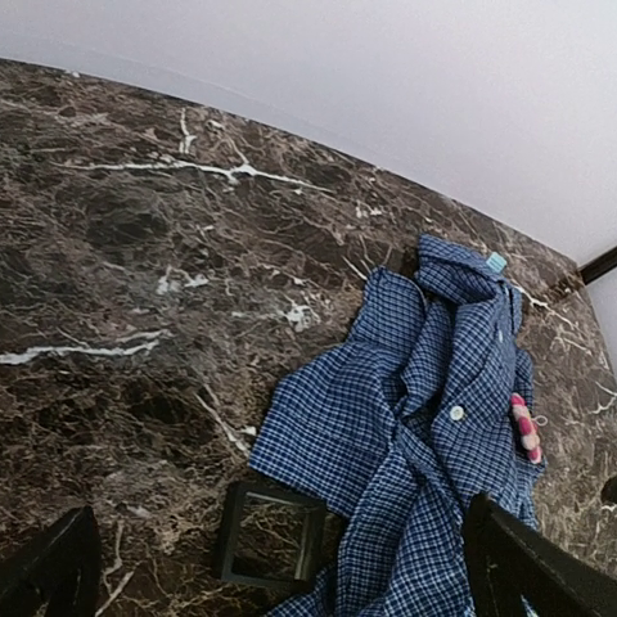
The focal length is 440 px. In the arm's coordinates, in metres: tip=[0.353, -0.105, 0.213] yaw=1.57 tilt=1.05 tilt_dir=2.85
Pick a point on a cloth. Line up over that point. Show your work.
Cloth: at (391, 429)
Going straight down, the gripper lands at: (132, 542)
Error right in the image ≈ 0.182 m
Error up in the image ≈ 0.086 m
Image right, in the arm's axes = (cos(yaw), sin(yaw)) = (cos(1.57), sin(1.57)) = (0.001, 1.000)
Image up, in the arm's axes = (-sin(yaw), cos(yaw)) = (-1.000, 0.001)
Move = error right × image right + error up × image up = 0.182 × (0.001, 1.000) + 0.086 × (-1.000, 0.001) = (-0.086, 0.182) m
Target = tip + move = (0.353, -0.105) + (-0.086, 0.182) = (0.267, 0.077) m
Distance to move = √((-0.086)² + 0.182²) = 0.201 m
Already lined up (within 0.02 m)? 0.201 ≥ 0.02, so no
